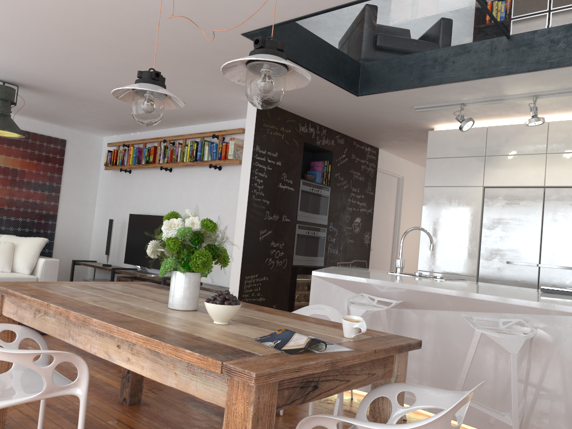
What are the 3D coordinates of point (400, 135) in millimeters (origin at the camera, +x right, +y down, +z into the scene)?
(1395, -965, 6048)

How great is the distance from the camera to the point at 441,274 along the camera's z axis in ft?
17.0

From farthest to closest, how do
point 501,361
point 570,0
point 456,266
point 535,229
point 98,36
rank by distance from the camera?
point 456,266, point 535,229, point 98,36, point 570,0, point 501,361

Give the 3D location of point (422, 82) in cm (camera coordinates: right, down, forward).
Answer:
(116, -112, 421)

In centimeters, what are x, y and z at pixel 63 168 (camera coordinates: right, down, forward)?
(-341, -70, 758)

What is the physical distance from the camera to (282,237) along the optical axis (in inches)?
213

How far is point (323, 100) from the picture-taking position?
491 cm

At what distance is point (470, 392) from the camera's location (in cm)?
140

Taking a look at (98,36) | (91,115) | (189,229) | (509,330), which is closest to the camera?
(189,229)

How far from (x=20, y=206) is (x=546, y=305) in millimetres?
6859

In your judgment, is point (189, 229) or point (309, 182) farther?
point (309, 182)

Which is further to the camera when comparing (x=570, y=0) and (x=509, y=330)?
(x=570, y=0)

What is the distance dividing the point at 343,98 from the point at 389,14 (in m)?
1.21

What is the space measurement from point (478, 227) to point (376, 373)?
359cm

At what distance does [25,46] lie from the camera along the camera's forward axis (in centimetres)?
417

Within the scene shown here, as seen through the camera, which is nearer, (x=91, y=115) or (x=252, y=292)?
(x=252, y=292)

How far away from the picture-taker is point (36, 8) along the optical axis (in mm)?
3393

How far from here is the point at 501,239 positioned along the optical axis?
4.84 metres

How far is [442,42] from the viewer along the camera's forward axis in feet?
13.2

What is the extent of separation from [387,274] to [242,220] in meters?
1.72

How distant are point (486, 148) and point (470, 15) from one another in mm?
1805

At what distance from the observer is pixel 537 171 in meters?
4.69

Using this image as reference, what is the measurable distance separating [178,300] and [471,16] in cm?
290
